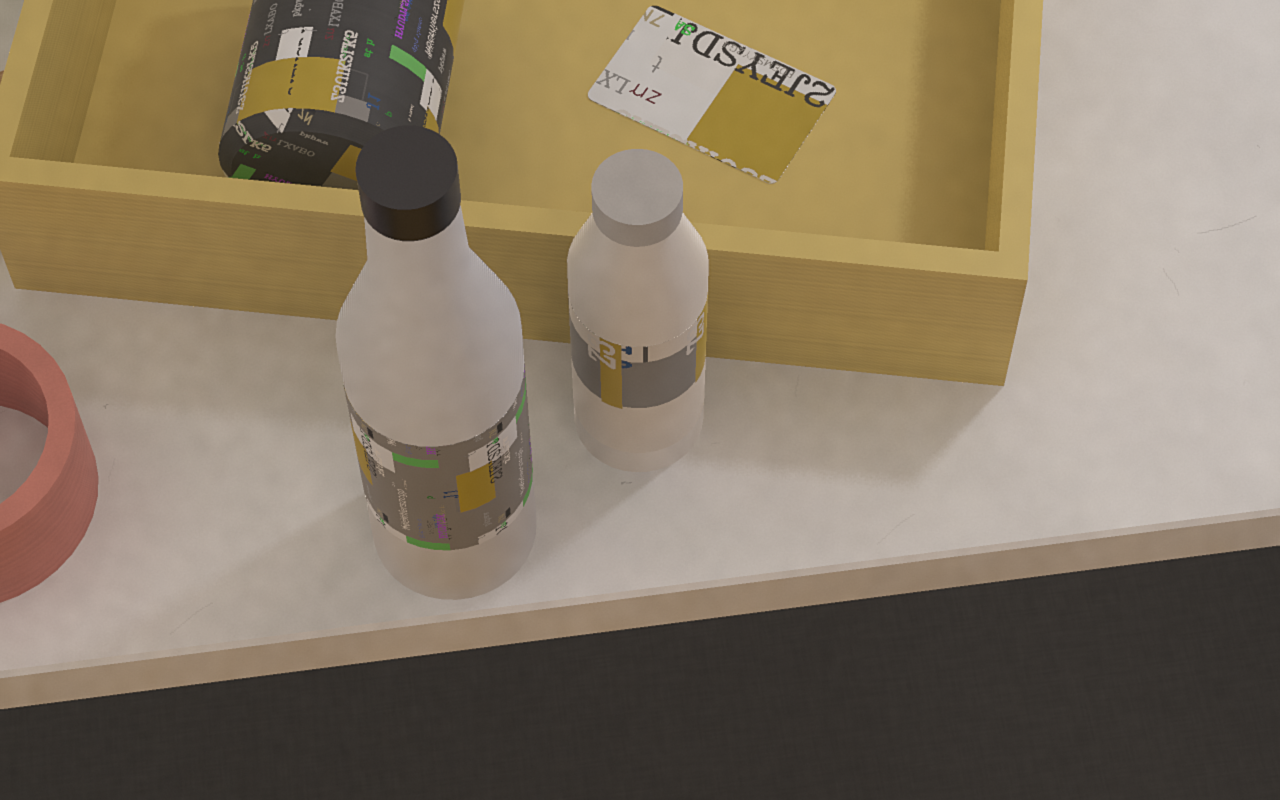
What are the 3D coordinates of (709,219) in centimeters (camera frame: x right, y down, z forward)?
(2.7, -7.0, 107.4)

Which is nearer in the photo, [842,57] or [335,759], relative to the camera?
[842,57]

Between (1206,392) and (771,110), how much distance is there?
0.205 metres

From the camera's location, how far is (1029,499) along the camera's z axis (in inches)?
40.00

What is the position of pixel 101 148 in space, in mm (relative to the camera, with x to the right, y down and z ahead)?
(-213, -99, 1091)

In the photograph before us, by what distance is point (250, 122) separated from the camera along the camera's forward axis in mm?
1012

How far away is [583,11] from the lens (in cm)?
112.4

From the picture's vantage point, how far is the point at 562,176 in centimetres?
108.4

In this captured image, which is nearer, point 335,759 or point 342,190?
point 342,190

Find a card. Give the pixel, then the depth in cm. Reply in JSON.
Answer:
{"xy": [712, 94], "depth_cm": 110.2}

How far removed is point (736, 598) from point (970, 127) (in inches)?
8.69

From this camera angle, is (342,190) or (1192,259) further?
(1192,259)

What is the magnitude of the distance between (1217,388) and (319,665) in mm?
351

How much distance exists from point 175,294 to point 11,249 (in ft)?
0.207

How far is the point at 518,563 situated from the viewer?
99.8 centimetres

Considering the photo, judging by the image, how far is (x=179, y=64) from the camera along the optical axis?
43.76 inches

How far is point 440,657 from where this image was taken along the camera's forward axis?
201.5 cm

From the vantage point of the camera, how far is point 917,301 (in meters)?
0.995
